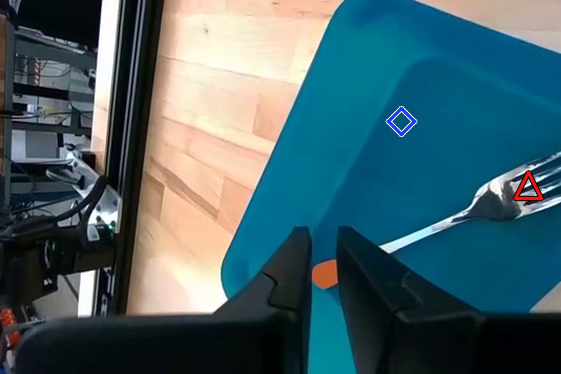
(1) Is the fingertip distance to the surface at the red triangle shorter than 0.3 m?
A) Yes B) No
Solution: A) Yes
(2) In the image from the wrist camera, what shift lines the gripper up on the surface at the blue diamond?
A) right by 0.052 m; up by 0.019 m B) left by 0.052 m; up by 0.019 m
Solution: A) right by 0.052 m; up by 0.019 m
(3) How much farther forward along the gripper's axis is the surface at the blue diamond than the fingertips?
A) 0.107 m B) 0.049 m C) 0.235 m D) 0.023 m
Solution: A) 0.107 m
